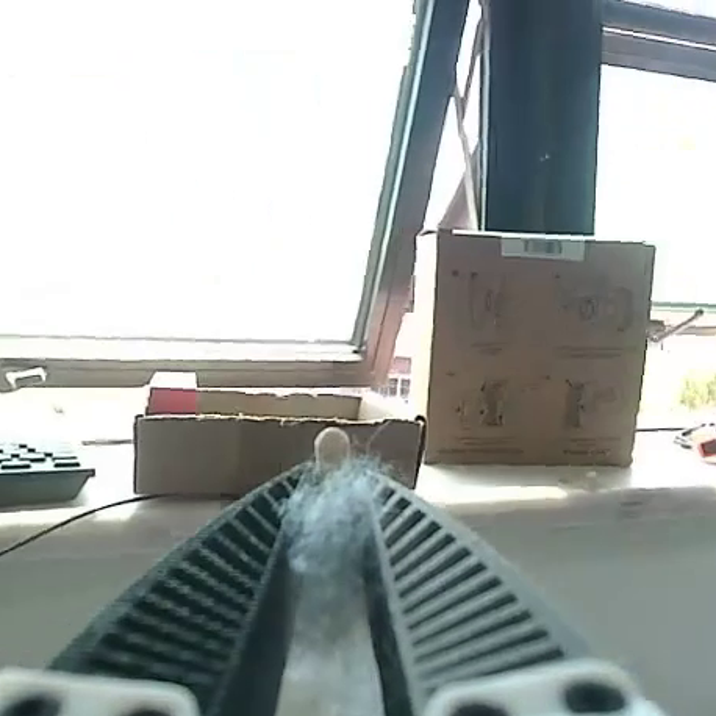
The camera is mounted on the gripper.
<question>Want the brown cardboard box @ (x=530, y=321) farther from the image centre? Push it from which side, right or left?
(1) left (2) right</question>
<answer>(1) left</answer>
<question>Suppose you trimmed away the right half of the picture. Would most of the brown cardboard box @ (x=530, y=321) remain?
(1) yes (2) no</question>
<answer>(2) no</answer>
